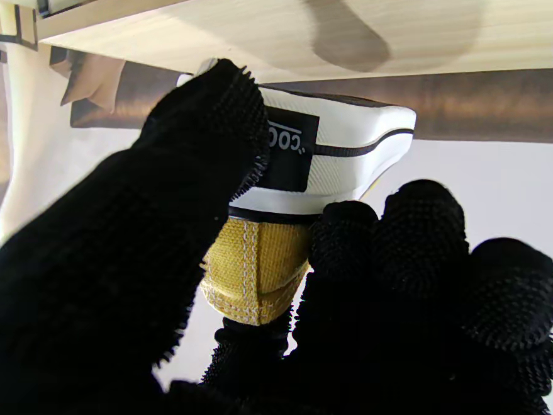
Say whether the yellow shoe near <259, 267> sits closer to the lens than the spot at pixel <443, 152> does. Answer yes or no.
yes
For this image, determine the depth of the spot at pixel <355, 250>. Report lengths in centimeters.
10.5 centimeters
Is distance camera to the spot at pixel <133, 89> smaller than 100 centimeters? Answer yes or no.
yes
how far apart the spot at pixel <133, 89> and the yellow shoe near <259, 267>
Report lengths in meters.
0.506 meters
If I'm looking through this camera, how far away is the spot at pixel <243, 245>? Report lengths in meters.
0.121 meters
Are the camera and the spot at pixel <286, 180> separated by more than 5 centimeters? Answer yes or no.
yes
